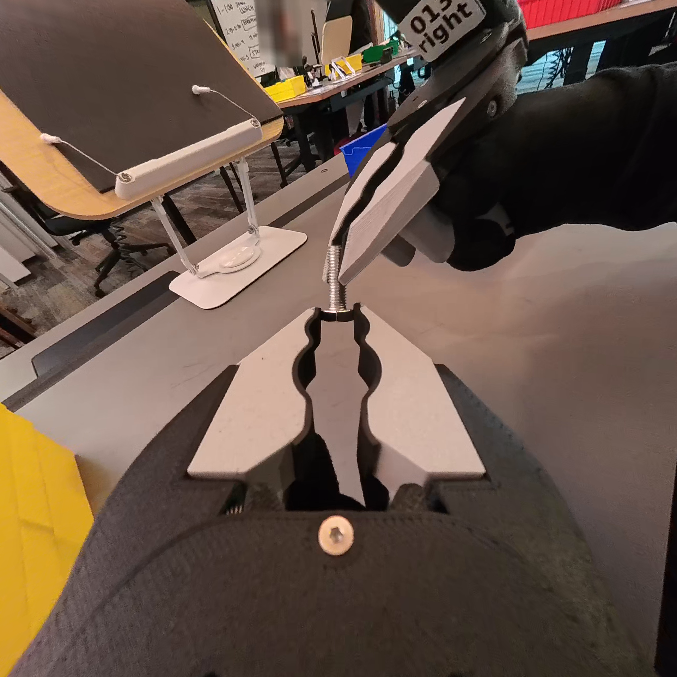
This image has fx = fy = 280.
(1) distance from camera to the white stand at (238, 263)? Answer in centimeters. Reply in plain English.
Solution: In camera coordinates, the white stand at (238, 263) has a depth of 48.4 cm.
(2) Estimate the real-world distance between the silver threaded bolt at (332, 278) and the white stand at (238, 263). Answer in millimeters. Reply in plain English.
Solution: The distance from the silver threaded bolt at (332, 278) to the white stand at (238, 263) is 391 mm.
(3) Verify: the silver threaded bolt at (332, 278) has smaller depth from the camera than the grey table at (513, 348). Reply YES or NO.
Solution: YES
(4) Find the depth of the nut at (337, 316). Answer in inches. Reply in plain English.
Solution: The nut at (337, 316) sits 5.6 in from the camera.
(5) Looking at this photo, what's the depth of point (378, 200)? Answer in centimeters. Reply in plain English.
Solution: Along the camera's viewing axis, point (378, 200) is 13.3 cm out.
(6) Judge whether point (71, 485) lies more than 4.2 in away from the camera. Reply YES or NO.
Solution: YES
